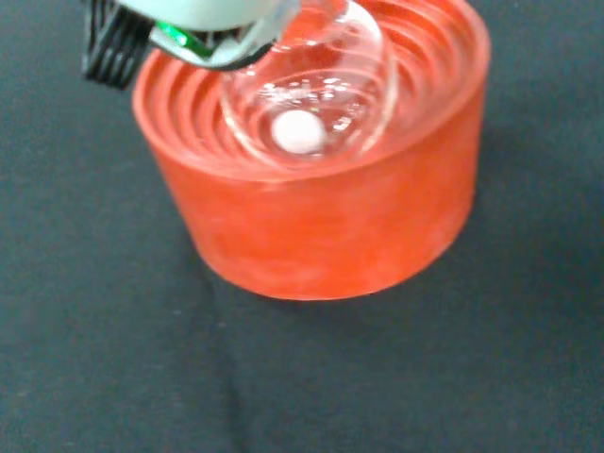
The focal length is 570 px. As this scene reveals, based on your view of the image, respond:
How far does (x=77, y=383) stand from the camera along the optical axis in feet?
0.52

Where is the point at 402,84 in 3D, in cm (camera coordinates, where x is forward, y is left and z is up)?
(16.7, -2.8, 4.1)

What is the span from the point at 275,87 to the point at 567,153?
0.10m

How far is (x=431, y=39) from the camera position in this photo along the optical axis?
0.17m

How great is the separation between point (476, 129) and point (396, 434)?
0.08 m

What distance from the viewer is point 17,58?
0.29 metres

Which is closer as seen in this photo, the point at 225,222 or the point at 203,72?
the point at 225,222

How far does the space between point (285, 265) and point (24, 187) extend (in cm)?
12.2

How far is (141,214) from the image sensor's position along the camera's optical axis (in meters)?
0.20

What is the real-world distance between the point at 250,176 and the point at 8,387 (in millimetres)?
94

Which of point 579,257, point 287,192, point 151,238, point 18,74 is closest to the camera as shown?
point 287,192

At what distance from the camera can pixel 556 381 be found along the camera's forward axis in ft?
0.45

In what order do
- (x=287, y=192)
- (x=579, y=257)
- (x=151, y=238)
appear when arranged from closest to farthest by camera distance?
(x=287, y=192), (x=579, y=257), (x=151, y=238)

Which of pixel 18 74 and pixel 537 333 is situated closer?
pixel 537 333

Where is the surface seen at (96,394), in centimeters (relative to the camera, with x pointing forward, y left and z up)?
(15.4, 5.5, -4.4)

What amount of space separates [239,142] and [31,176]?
0.342ft

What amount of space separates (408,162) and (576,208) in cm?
7.0

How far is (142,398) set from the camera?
0.496 ft

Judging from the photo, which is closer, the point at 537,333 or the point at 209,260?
the point at 537,333

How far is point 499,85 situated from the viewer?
0.22 meters

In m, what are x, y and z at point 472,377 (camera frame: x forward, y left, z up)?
(0.141, -0.041, -0.037)

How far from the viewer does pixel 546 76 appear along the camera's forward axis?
8.45 inches

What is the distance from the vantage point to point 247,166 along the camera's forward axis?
151mm
